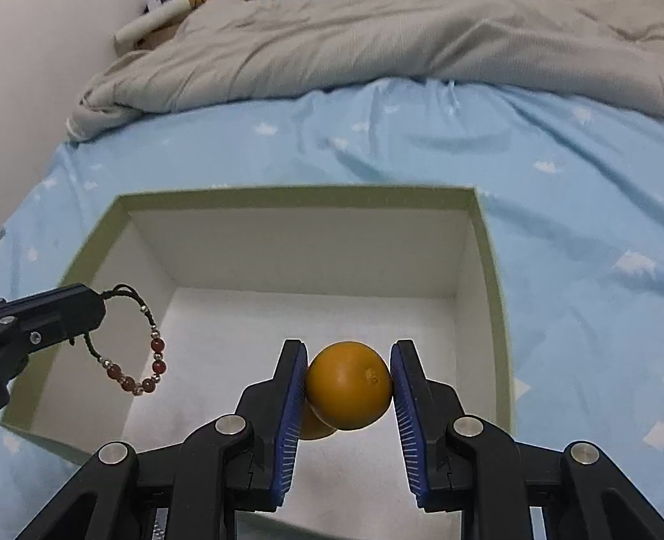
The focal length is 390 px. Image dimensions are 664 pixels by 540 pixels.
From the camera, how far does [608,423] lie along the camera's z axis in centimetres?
19.5

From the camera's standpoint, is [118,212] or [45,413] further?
[118,212]

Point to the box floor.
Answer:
(284, 336)

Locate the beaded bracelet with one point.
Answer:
[138,355]

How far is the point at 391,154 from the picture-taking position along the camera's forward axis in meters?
0.395

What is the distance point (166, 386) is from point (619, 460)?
318 millimetres

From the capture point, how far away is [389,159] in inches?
15.34

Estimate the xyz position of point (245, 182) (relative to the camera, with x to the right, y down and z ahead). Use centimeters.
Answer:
(-9.4, -9.4, 40.8)

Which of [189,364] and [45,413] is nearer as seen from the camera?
[45,413]

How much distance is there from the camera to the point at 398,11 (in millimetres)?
535

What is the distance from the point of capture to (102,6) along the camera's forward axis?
0.988 metres

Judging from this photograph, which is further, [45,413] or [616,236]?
[616,236]

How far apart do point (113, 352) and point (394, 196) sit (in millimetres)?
216

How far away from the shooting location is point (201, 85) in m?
0.534

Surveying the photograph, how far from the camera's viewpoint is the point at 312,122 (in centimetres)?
47.2

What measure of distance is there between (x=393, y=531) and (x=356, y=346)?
14.9 cm

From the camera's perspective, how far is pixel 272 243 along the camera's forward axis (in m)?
0.256

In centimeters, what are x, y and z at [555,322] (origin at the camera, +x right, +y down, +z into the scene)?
(16.3, 4.0, 25.1)

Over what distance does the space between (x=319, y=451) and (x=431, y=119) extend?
386 mm
